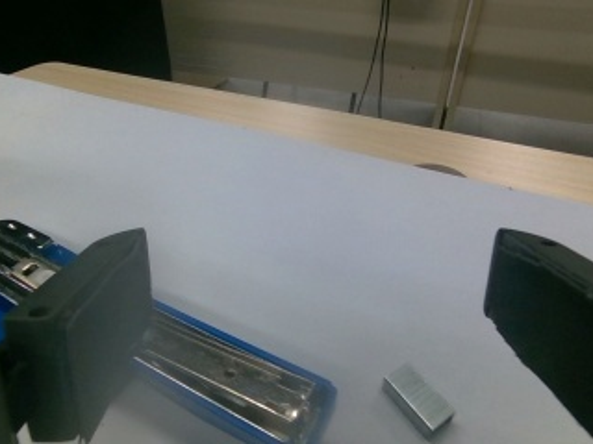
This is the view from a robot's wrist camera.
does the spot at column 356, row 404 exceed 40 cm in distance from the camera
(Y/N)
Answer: N
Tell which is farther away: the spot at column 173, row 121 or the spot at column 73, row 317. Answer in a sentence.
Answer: Of the spot at column 173, row 121 and the spot at column 73, row 317, the more distant from the viewpoint is the spot at column 173, row 121.
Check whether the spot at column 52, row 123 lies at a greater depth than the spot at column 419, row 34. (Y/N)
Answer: N
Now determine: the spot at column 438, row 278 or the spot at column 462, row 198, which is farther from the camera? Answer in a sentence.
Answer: Comparing the spot at column 462, row 198 and the spot at column 438, row 278, the more distant object is the spot at column 462, row 198.
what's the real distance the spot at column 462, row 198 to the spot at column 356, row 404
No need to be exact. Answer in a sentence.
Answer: The Euclidean distance from the spot at column 462, row 198 to the spot at column 356, row 404 measures 15 cm.
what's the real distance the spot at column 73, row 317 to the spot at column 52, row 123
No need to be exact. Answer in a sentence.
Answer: A straight line from the spot at column 73, row 317 to the spot at column 52, row 123 would be 35 cm long.
